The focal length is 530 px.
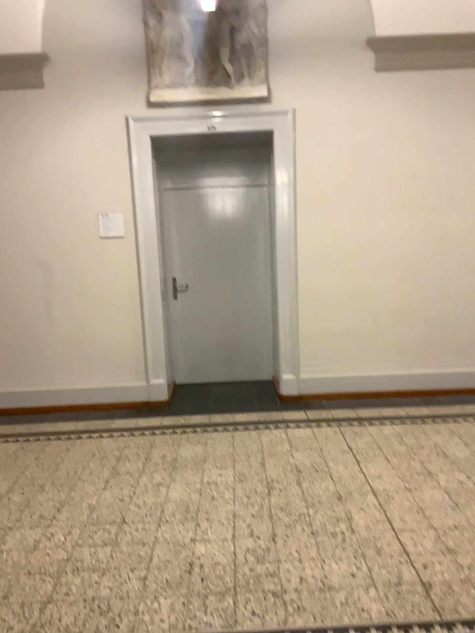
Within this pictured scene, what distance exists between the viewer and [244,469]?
3404mm

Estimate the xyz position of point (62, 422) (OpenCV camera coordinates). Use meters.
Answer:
(-1.46, 0.95, 4.41)

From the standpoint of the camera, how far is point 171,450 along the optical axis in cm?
380

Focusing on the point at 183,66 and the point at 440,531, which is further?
the point at 183,66

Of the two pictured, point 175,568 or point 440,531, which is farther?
point 440,531

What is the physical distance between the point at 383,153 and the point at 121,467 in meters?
3.26

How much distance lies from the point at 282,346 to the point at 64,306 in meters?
1.94

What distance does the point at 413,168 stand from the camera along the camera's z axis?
4.48 meters

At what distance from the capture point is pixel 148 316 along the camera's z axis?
4.62 metres

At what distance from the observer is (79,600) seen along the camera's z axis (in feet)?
7.35

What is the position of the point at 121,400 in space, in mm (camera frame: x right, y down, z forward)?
(-1026, 811, 4699)

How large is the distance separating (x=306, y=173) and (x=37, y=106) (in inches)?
91.3

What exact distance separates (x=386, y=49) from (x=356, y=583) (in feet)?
13.0

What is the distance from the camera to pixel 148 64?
4.30 meters

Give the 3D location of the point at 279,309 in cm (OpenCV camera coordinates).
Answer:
(38, 0, 462)

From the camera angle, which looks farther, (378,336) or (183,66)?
(378,336)

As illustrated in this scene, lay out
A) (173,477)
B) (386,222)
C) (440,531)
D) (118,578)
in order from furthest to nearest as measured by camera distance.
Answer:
(386,222), (173,477), (440,531), (118,578)

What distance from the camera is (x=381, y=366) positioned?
4711 millimetres

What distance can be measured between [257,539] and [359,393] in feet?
7.73

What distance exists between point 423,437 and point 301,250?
1.82 m

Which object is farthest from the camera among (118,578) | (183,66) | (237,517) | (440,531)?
(183,66)

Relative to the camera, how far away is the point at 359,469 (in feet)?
11.0

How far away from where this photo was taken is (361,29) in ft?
14.1
